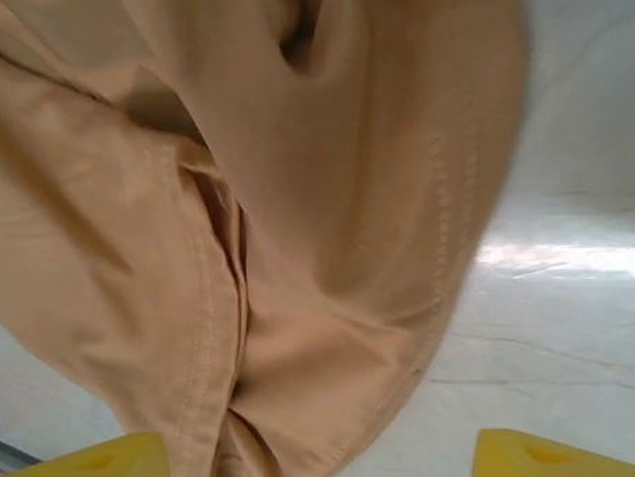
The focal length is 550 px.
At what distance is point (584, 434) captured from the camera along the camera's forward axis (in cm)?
14.1

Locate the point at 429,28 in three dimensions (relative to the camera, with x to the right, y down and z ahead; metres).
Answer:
(0.022, -0.042, 0.110)

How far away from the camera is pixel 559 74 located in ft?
0.343

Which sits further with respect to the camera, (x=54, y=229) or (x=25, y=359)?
(x=25, y=359)

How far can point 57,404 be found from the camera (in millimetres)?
323

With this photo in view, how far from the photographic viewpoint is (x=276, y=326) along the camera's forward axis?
182 mm

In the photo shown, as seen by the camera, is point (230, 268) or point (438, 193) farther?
point (230, 268)

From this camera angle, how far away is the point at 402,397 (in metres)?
0.166

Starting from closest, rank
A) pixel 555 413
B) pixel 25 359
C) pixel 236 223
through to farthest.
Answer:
1. pixel 555 413
2. pixel 236 223
3. pixel 25 359

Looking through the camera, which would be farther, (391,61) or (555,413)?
(555,413)

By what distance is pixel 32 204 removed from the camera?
0.199 m

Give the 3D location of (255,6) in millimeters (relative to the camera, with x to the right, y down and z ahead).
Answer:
(-13, -48, 114)

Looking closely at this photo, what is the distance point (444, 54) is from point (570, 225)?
0.045 m

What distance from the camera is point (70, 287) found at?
0.704ft

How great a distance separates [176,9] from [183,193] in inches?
2.65

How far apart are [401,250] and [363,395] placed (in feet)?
0.199

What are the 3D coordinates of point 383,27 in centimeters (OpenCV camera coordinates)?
(1.4, -4.4, 11.4)

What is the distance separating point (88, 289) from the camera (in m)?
0.212

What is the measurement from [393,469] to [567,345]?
86mm

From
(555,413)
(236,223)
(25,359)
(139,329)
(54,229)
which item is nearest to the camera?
(555,413)

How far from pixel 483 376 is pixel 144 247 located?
4.90 inches

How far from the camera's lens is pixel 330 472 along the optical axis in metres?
0.191
